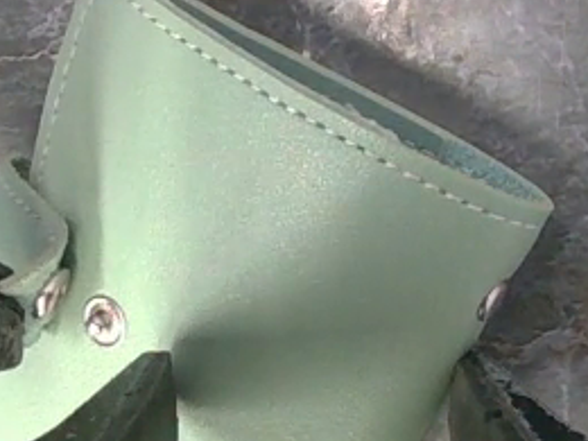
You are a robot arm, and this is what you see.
If I'm looking through this camera, how far away is the spot at pixel (x=227, y=378)? Give it in millimeters.
Answer: 147 mm.
From this vantage point, how far off is the spot at pixel (x=211, y=32)? Give it in millimeters.
Answer: 138 mm.
what depth is the spot at pixel (x=19, y=310) at
Give it in millimeters.
Answer: 149 mm.
Give me the direct distance from the spot at pixel (x=555, y=408) to the spot at pixel (x=227, y=378). Give it in millimeters.
Answer: 50 mm.
